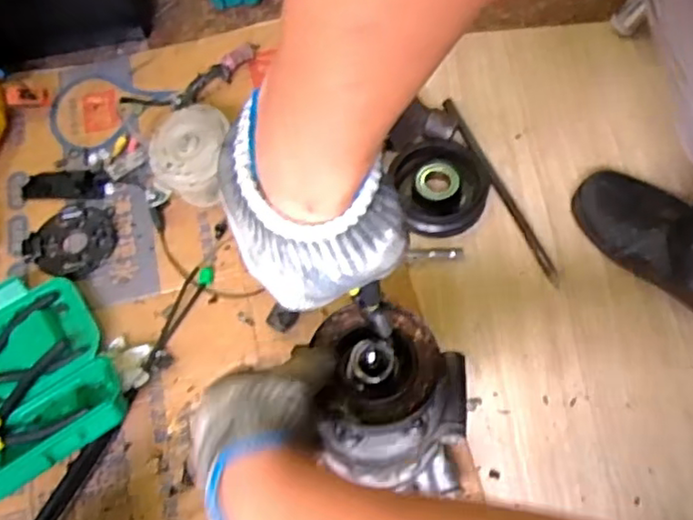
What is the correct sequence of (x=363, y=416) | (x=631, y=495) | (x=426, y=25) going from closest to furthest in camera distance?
(x=426, y=25) → (x=363, y=416) → (x=631, y=495)

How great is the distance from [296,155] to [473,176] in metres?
0.53

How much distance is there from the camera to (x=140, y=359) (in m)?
0.66

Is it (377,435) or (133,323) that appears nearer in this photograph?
(377,435)

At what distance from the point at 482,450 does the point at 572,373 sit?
0.12m

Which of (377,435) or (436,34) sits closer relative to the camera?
(436,34)

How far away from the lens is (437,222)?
2.344 feet

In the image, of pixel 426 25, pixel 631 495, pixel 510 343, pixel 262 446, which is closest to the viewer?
pixel 426 25

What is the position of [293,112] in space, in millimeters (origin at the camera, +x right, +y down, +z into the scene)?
(-19, -54, 237)

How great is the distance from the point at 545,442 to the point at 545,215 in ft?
0.84

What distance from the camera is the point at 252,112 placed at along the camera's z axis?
279 mm

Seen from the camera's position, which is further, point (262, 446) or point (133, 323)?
point (133, 323)

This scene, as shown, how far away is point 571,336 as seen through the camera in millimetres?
663

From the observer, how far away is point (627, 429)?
617mm

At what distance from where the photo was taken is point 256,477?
0.31 metres

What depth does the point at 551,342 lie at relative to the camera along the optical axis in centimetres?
66.1

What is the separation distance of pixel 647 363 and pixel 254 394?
44.6 cm

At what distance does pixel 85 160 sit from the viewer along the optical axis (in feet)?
2.60

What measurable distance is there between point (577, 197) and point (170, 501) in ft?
1.71

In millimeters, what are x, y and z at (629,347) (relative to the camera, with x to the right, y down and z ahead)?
(285, 88, 653)

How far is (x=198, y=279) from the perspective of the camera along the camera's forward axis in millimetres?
706

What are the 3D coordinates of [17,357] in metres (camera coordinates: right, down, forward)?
(-0.337, 0.100, 0.665)

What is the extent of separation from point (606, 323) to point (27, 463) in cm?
56.1
